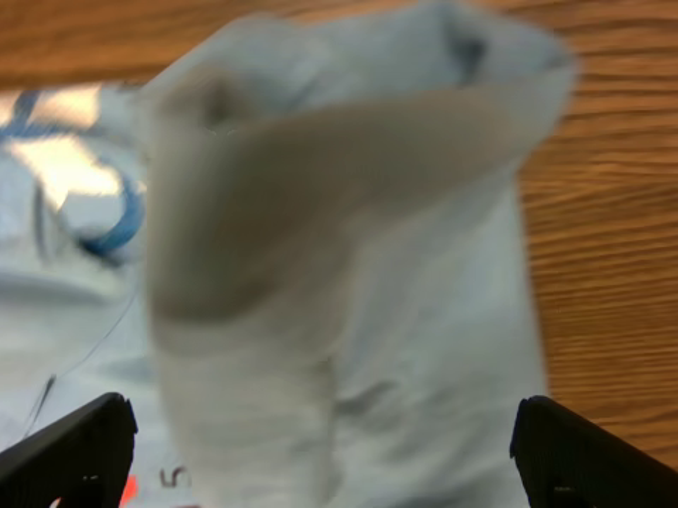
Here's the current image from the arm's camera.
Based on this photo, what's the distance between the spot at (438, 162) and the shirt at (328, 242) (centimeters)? 5.1 centimeters
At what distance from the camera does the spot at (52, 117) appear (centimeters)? 17.2 centimeters
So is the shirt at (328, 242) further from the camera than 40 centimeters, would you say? No
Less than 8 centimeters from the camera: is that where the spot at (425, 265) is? No
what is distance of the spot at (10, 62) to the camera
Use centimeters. 17.5 centimeters
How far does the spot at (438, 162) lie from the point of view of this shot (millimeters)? 171 millimeters
